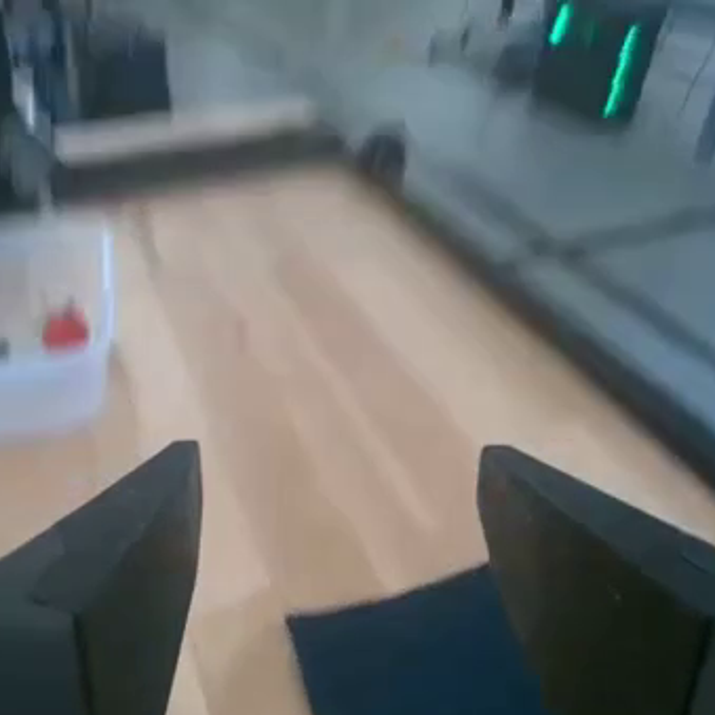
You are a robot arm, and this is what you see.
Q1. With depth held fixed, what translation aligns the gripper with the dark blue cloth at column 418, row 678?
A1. right: 4.8 cm and down: 15.0 cm

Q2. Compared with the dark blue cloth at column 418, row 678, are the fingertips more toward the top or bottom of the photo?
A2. top

